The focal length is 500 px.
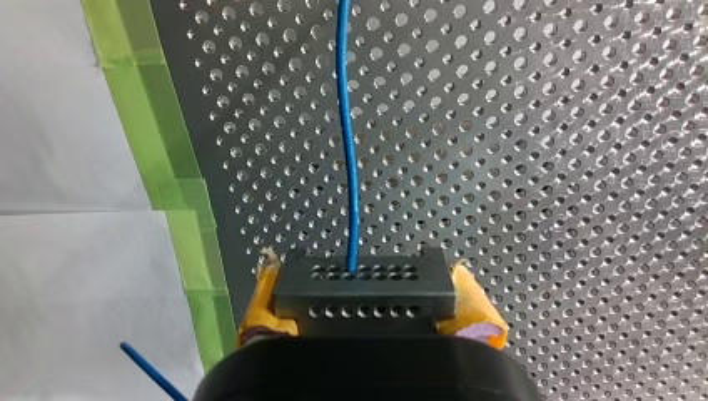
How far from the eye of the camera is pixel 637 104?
369 millimetres

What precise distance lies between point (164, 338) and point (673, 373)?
1.604ft

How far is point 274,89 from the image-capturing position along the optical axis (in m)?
0.377

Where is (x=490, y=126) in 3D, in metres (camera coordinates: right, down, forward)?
(0.101, -0.067, 0.380)

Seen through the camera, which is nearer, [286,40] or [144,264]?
[286,40]

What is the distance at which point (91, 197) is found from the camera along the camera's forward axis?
427mm

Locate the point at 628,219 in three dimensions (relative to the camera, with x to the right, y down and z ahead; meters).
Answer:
(0.218, 0.004, 0.404)

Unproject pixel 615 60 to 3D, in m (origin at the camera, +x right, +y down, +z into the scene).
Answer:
(0.181, -0.107, 0.353)

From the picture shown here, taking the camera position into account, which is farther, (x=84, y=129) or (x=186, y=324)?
(x=186, y=324)

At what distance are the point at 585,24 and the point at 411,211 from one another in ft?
0.597

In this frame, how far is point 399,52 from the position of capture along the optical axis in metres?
0.362

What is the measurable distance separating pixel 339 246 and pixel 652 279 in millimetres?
267

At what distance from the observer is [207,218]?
42.8cm

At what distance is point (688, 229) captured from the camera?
0.405m

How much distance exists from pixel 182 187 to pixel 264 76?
0.119m

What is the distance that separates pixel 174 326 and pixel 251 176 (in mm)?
184

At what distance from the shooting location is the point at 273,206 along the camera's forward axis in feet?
1.375

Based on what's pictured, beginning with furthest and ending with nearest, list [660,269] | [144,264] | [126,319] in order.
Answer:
[126,319], [144,264], [660,269]

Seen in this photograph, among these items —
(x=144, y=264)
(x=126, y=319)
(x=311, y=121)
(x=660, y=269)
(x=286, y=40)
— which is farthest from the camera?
(x=126, y=319)

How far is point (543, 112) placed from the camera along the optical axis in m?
0.372

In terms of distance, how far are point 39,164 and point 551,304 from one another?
452 mm

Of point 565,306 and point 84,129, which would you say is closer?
point 84,129

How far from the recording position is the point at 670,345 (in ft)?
1.495
